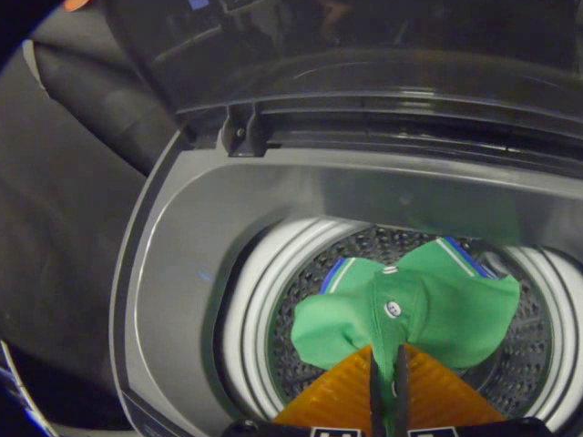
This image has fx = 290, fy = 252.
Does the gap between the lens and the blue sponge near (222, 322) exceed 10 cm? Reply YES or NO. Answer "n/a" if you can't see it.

n/a

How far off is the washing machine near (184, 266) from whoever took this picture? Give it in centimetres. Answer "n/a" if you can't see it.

Approximately 20.9 cm.

